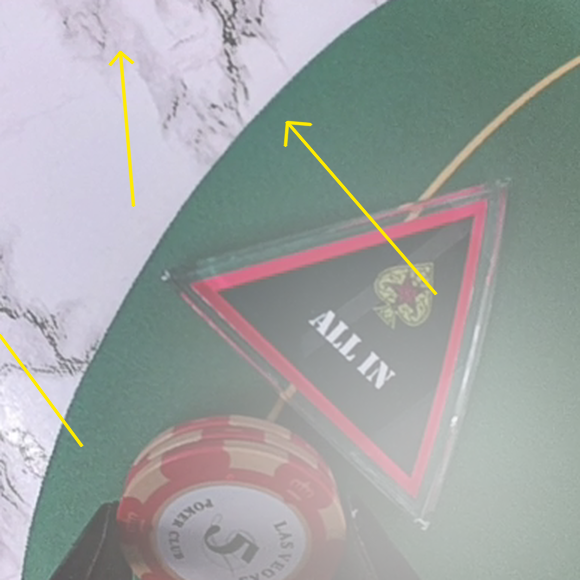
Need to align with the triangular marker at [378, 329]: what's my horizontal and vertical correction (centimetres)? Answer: 2.8 cm right; 3.6 cm up
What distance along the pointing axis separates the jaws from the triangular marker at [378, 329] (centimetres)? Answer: About 1.7 cm
